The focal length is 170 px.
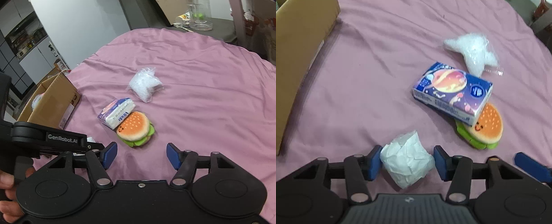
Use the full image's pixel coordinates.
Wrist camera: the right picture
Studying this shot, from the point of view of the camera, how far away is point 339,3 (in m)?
0.196

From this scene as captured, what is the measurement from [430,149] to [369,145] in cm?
6.1

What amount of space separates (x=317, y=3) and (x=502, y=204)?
8.18 inches

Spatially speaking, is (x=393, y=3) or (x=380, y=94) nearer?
(x=380, y=94)

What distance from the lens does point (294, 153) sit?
130 millimetres

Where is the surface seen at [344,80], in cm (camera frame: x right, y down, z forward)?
(-7.6, -3.4, 16.8)

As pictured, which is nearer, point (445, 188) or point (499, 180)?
point (499, 180)

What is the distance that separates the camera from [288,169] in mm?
123

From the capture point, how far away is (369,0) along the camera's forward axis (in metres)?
0.215

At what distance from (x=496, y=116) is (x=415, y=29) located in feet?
0.512

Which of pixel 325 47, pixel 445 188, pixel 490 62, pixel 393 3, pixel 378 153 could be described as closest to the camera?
pixel 378 153

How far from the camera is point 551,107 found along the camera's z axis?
25.2 cm

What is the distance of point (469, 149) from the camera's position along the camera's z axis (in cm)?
17.5

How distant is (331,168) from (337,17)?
20.4cm

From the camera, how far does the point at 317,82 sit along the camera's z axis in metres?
0.160

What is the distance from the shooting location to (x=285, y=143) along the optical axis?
0.426 feet

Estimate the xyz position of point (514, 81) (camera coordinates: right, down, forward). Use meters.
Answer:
(0.166, -0.049, 0.234)
